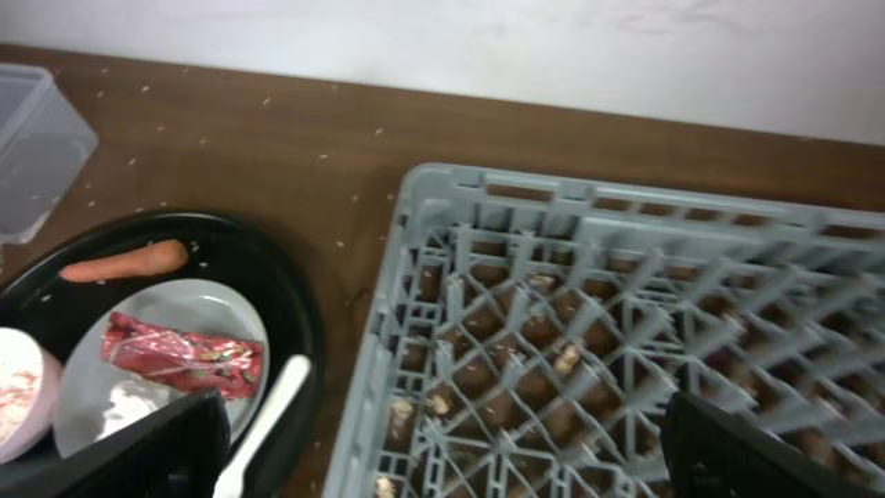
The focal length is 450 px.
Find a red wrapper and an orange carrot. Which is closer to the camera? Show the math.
Red wrapper: pixel (185, 360), depth ≈ 39.7 cm
Orange carrot: pixel (155, 260), depth ≈ 44.7 cm
Compare the depths: 39.7 < 44.7
Closer to the camera: red wrapper
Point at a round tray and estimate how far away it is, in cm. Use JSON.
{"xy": [50, 306], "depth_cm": 45.3}
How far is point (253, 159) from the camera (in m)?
0.551
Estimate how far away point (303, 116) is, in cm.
58.6
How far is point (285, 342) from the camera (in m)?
0.427
